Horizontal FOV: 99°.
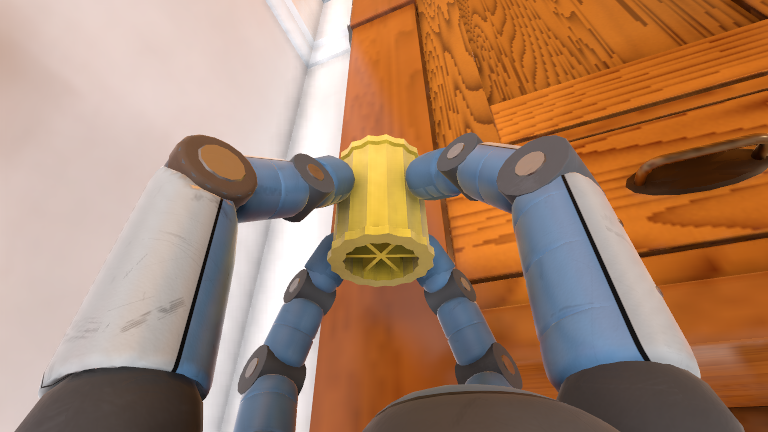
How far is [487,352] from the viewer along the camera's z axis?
0.147 meters

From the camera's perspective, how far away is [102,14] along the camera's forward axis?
1.007ft

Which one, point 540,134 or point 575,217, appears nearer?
point 575,217

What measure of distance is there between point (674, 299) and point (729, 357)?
6.5cm

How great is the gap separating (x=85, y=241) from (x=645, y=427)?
33.7 cm

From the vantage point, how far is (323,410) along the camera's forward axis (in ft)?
0.874

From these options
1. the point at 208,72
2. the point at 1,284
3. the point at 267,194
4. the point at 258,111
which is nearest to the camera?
the point at 267,194

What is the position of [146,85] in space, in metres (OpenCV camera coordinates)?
(-0.240, -0.132, 0.334)

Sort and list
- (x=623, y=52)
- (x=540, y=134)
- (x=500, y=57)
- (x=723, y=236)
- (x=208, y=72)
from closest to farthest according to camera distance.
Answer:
(x=723, y=236)
(x=540, y=134)
(x=623, y=52)
(x=208, y=72)
(x=500, y=57)

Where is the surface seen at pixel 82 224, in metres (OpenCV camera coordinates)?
(-0.232, 0.007, 0.254)

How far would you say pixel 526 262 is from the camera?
0.075 m

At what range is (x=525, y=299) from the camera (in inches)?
10.58

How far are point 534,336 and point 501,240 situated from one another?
9.5 cm

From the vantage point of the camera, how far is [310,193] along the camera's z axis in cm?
12.1

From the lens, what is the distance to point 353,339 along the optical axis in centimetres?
29.1

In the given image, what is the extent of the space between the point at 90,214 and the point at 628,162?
1.498ft

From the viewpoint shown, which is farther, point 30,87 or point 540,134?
point 540,134

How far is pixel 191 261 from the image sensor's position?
0.210 ft

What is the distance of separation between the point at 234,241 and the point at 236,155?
0.029m

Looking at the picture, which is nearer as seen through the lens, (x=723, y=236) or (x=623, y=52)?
(x=723, y=236)

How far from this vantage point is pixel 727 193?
254 mm

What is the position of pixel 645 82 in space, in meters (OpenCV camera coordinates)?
(0.268, -0.137, 0.339)

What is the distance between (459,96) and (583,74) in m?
0.143
